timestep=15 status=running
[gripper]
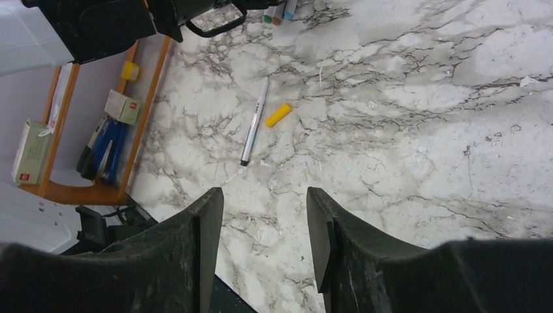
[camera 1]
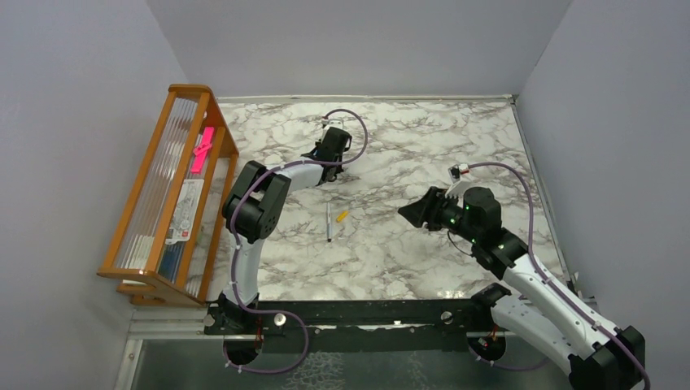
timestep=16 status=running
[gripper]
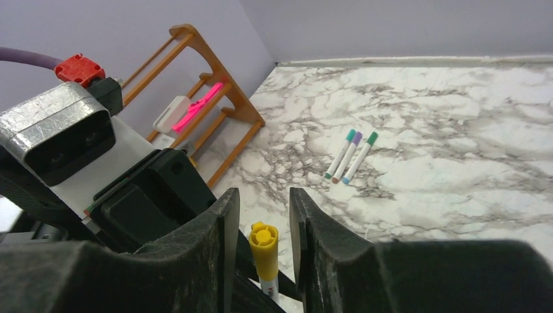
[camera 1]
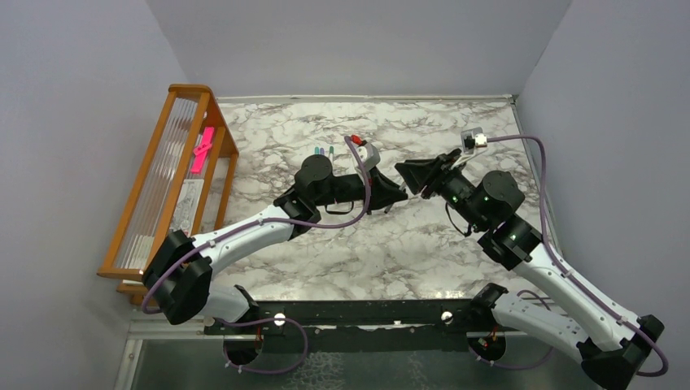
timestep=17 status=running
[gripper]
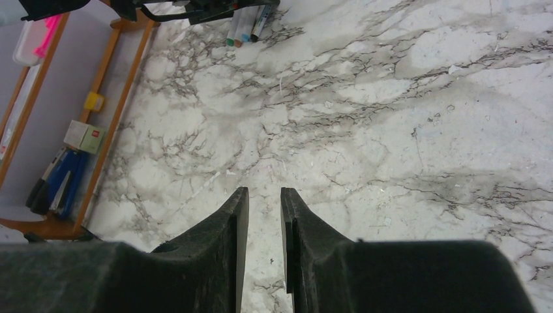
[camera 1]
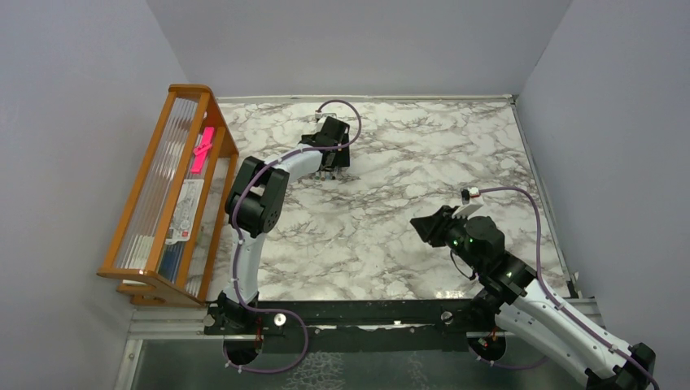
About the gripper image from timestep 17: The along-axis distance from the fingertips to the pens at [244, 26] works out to 13.4 inches.
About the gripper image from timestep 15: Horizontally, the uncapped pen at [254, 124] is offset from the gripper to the left.
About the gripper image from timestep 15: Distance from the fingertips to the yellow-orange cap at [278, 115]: 9.0 inches.
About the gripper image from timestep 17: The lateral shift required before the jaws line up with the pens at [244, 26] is 1.6 inches left.
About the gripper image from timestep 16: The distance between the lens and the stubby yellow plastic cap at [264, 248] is 4.6 inches.
